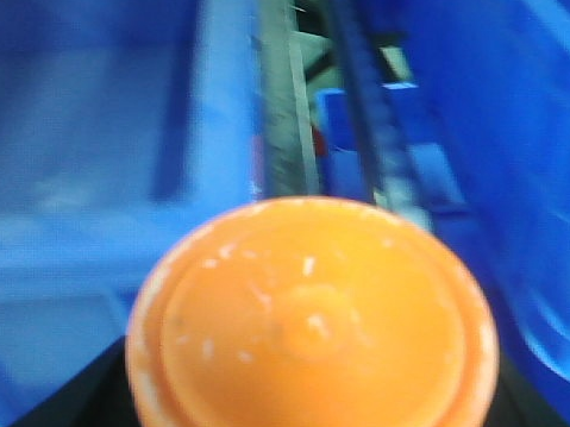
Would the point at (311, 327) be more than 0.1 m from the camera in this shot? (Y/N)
N
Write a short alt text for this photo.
Round orange object in front of blue bins
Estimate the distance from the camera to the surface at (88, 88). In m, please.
0.518 m
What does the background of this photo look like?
It is filled with blurry blue plastic bins or trays, with a gap between them.
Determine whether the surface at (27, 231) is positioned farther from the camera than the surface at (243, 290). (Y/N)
Y
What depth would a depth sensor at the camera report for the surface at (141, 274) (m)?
0.167 m
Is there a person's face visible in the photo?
No, there isn't.
